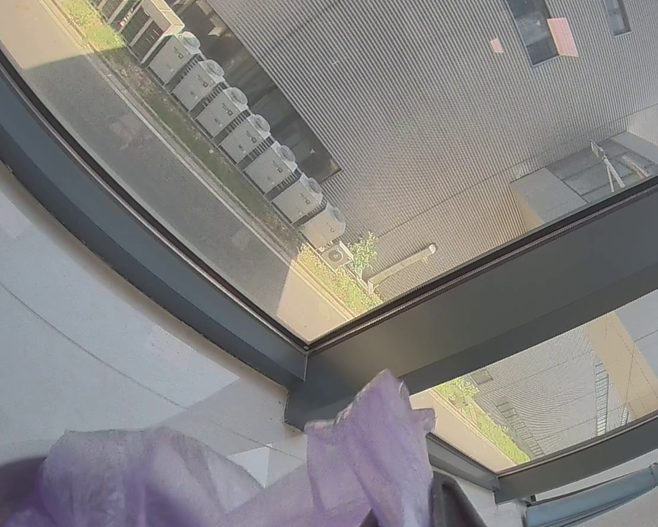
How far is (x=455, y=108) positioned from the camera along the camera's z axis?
43.5cm

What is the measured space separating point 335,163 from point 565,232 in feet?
1.279

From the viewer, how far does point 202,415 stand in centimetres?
45.9

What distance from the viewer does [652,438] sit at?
0.807 metres

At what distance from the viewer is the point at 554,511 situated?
1.262 m

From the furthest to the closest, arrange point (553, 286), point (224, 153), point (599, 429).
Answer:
point (599, 429), point (224, 153), point (553, 286)

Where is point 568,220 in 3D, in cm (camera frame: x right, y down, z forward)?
(38.9, -8.8, 42.0)

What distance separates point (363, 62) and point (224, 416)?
0.584m

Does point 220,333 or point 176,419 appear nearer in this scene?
point 176,419

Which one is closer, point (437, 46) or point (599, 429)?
point (437, 46)

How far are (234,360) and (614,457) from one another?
1.757 metres

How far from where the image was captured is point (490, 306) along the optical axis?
1.376 feet

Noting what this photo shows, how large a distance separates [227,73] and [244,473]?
1.907 ft

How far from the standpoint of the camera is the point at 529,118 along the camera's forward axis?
42.5 cm

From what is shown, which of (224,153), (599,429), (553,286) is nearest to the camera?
(553,286)

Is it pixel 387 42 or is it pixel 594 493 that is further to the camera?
pixel 594 493

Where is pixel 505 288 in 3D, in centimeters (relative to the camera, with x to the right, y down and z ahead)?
(26.9, 3.2, 42.4)

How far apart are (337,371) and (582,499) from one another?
217.3 centimetres

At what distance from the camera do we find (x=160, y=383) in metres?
0.437

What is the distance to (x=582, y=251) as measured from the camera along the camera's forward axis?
1.205ft

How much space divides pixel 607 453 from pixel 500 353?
145.7cm

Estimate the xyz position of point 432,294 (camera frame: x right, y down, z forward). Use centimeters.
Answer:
(18.1, 5.2, 52.3)

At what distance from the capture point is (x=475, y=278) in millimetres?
479
